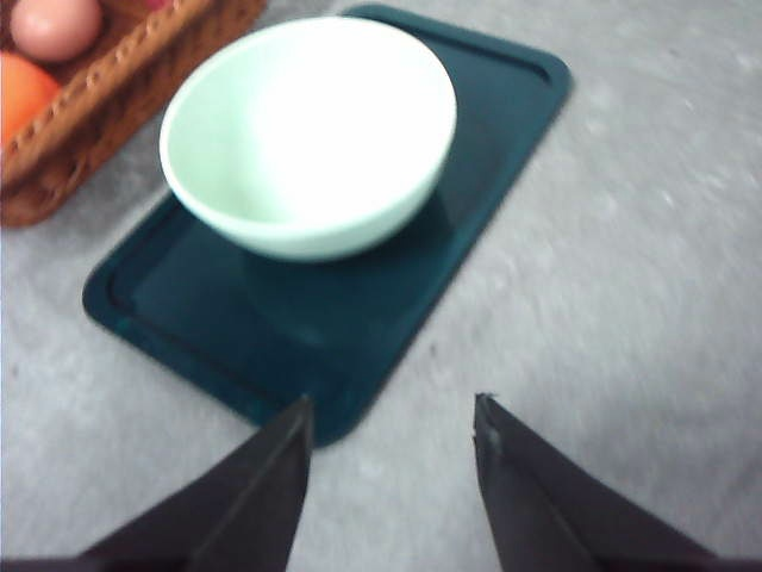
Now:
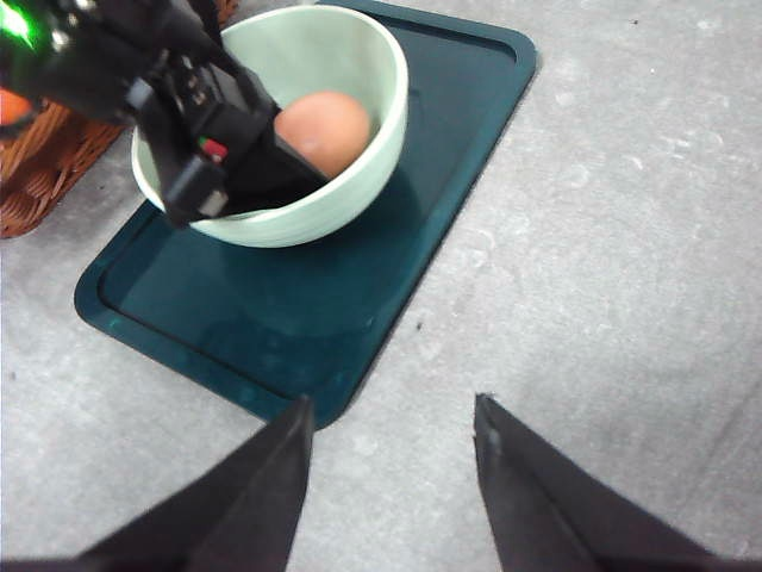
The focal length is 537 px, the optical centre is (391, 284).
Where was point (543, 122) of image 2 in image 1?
[573, 149]
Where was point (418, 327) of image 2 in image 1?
[432, 350]
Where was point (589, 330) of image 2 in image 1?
[607, 366]
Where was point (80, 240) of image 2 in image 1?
[91, 235]
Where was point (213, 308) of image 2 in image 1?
[224, 314]
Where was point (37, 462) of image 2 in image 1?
[34, 461]
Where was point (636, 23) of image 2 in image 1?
[674, 53]
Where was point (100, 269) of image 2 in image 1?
[111, 267]
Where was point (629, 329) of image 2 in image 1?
[649, 369]
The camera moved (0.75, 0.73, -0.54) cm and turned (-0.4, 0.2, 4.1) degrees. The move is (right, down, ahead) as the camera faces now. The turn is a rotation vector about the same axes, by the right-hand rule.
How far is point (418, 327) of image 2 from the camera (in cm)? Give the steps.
Same point in image 1: (432, 350)
Lens distortion: small
Without the rotation = (432, 350) rotated by (0.4, -0.2, -4.1) degrees = (435, 343)
Disparity in x = 435 - 418 = 17 px
Pixels from centre = 435 - 391 = 44 px
Depth = (focal length · move right - pixels from centre · move ahead) / disparity = (537 · 0.75 - 44 · (-0.54)) / 17 = (402.75 - (-23.76)) / 17 = 426.51 / 17 = 25.1 cm
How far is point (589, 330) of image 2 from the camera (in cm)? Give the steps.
Same point in image 1: (607, 366)
Lens distortion: small
Without the rotation = (607, 366) rotated by (0.4, -0.2, -4.1) degrees = (610, 347)
Disparity in x = 610 - 589 = 21 px
Pixels from centre = 610 - 391 = 219 px
Depth = (focal length · move right - pixels from centre · move ahead) / disparity = (537 · 0.75 - 219 · (-0.54)) / 21 = (402.75 - (-118.26)) / 21 = 521.01 / 21 = 24.8 cm
